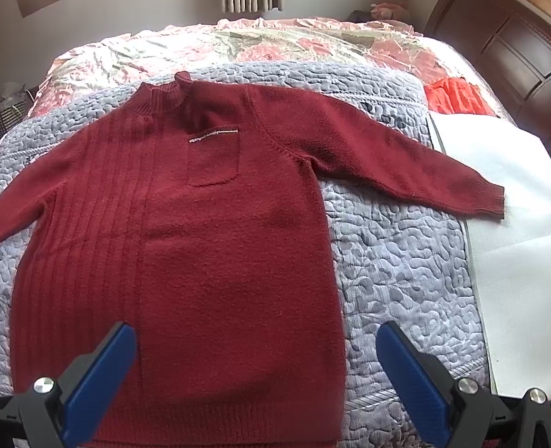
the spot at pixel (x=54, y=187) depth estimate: 41.4 centimeters
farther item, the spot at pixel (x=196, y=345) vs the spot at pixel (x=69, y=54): the spot at pixel (x=69, y=54)
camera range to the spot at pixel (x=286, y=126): 45.6 centimeters
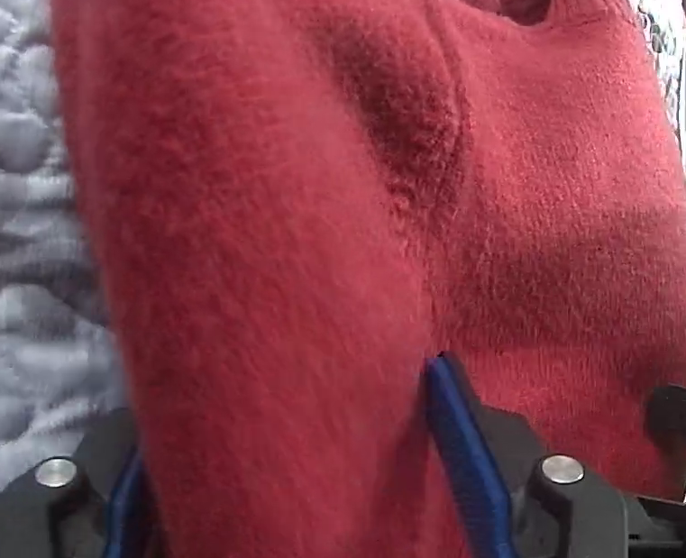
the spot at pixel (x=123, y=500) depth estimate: 7.4 centimeters
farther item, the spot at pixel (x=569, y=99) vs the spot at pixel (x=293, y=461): the spot at pixel (x=569, y=99)
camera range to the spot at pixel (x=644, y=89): 19.4 centimeters
